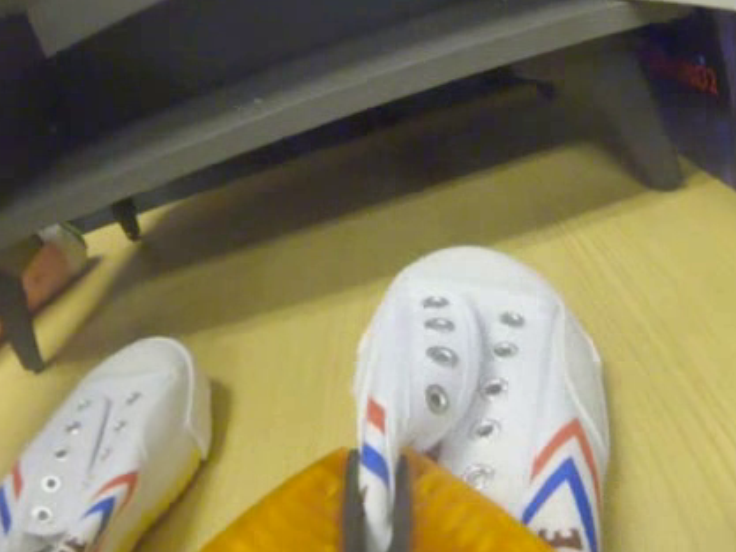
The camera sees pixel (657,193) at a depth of 28.5 cm.
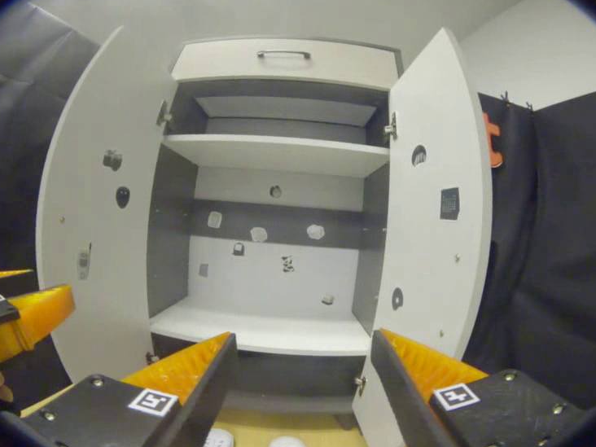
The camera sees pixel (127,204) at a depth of 37.9 cm.
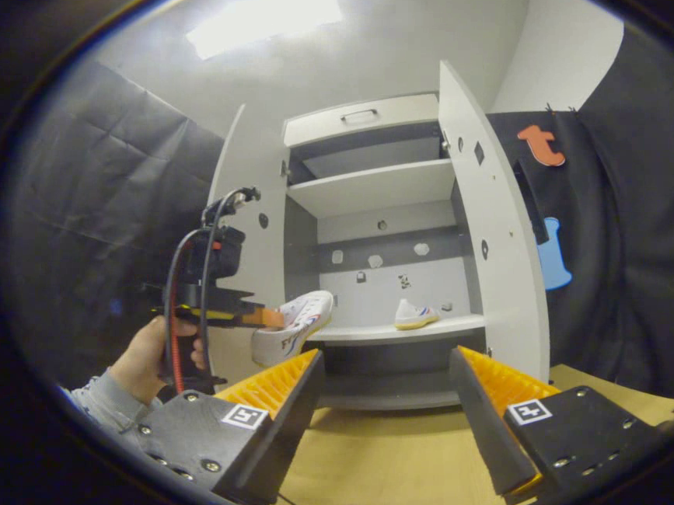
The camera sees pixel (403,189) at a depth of 73.1 cm.
